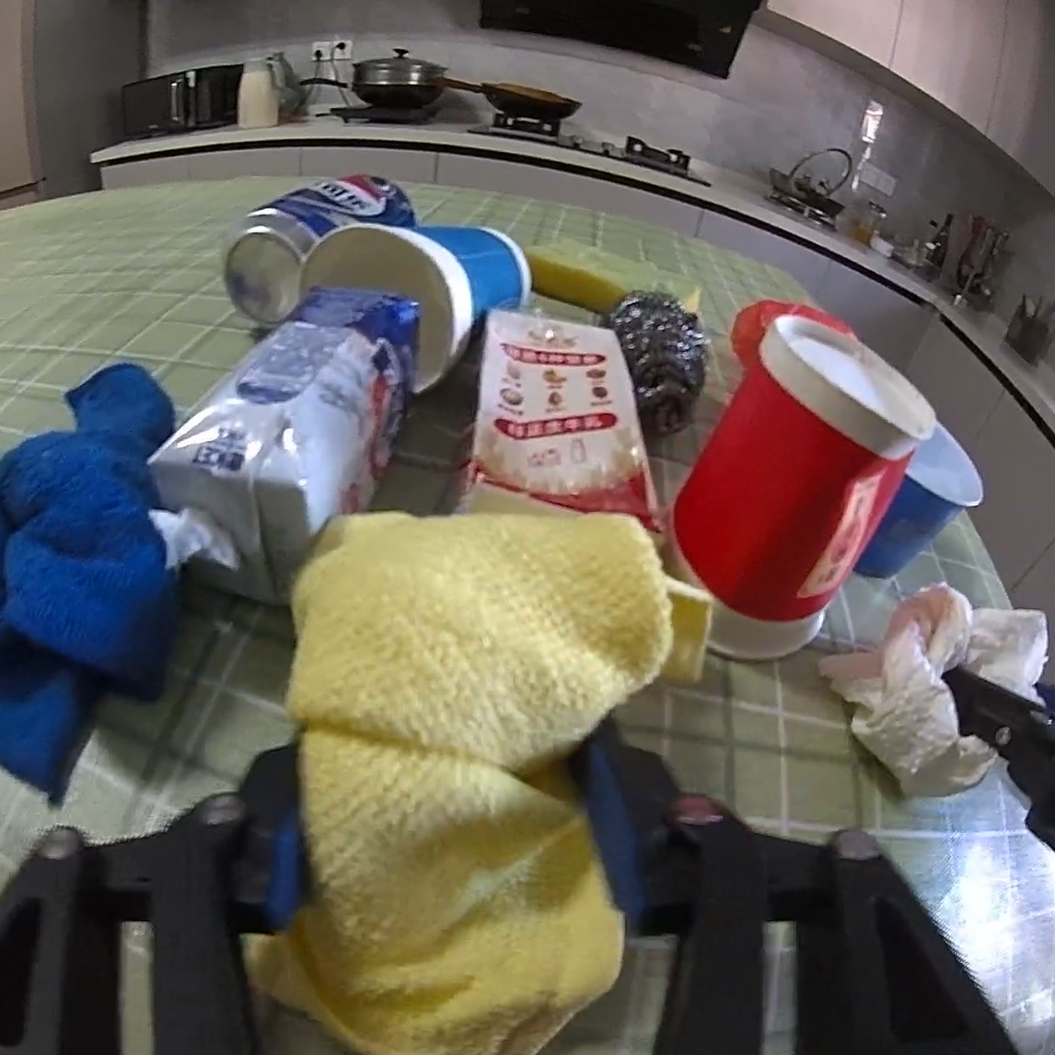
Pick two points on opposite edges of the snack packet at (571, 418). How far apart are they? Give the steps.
Actual span ~ 4.9 cm
Edges: (477, 402), (641, 430)
Apparent span = sqrt((641 - 477)**2 + (430 - 402)**2) = 166 px
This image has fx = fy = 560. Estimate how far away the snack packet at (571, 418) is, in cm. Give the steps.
Distance = focal length * actual span / apparent span = 560 * 4.9 / 166 = 16.5 cm
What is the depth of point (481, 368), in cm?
17.6
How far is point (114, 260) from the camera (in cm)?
31.4
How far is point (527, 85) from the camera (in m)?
1.422
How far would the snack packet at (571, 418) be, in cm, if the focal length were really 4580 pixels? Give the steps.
Distance = focal length * actual span / apparent span = 4580 * 4.9 / 166 = 135.2 cm
